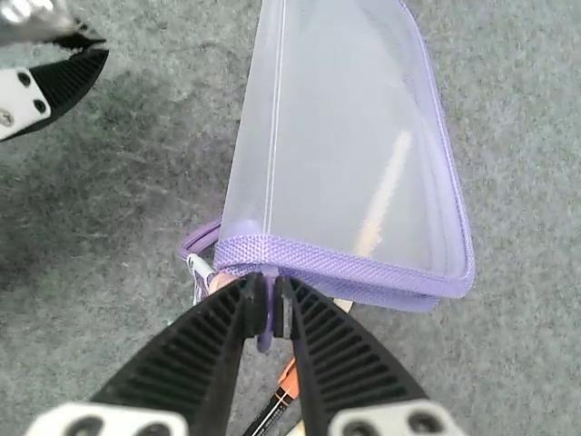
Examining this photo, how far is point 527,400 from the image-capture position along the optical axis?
30.9 centimetres

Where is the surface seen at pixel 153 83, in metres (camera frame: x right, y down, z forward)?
(-0.088, -0.081, 0.247)

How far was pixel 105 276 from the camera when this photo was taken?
9.20 inches

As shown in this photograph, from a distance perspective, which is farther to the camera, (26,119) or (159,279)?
(159,279)

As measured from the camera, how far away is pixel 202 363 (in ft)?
0.296

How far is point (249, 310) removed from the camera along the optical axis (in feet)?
0.379

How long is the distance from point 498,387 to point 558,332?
6.9 cm

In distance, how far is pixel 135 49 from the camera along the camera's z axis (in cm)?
24.5

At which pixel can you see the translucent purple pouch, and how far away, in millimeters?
(345, 163), 220 millimeters

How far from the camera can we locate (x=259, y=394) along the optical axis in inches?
9.99

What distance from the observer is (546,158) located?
1.077 feet

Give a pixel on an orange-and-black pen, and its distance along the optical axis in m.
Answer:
[277, 403], 0.253 m

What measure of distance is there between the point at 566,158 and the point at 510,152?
55 millimetres

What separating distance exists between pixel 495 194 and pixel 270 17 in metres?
0.208

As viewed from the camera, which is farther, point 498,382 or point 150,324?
point 498,382

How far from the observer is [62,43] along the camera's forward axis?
195 mm

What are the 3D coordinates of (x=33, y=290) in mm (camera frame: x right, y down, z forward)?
(-145, 39, 223)

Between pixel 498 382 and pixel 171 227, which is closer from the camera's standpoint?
pixel 171 227

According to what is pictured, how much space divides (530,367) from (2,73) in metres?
0.366
